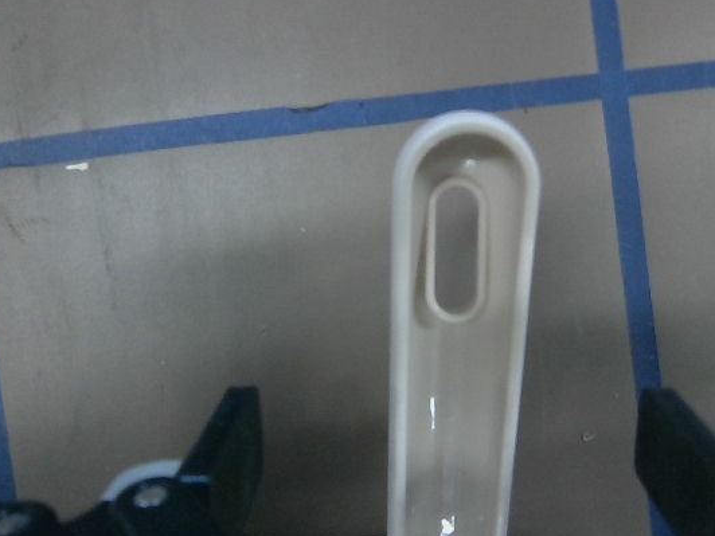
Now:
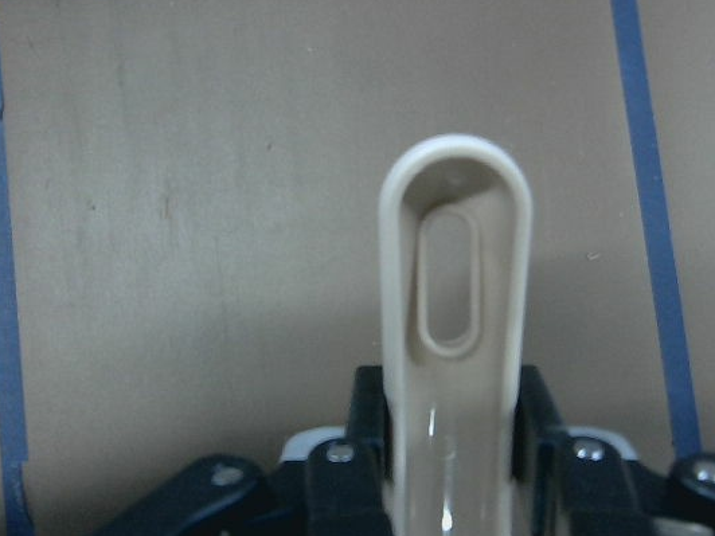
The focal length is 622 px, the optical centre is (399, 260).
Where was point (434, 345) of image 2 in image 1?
moved
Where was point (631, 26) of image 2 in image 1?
[632, 200]
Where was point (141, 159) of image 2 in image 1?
[134, 347]
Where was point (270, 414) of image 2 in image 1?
out of view
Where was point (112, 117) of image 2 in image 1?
[101, 303]
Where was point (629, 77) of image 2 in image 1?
[629, 254]
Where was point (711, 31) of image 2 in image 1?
[713, 205]
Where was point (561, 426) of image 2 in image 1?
on the gripper
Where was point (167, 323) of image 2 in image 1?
hidden
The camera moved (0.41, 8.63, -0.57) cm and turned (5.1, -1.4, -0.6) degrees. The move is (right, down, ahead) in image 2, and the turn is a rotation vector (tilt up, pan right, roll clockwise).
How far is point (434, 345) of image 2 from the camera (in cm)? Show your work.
Same point in image 1: it moved, so can't triangulate
Depth by eye ≈ 16.3 cm
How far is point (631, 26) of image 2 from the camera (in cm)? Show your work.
Same point in image 1: (632, 200)
Lens distortion: small
Without the rotation = (632, 200) rotated by (-5.1, 1.4, 0.6) degrees = (649, 258)
Disparity in y = 258 - 26 = 232 px
Pixels from centre = 258 - 260 = -2 px
Depth = (focal length × move down - pixels from centre × move ahead) / disparity = (622 × 8.63 - (-2) × (-0.57)) / 232 = (5367.86 - 1.14) / 232 = 5366.72 / 232 = 23.1 cm
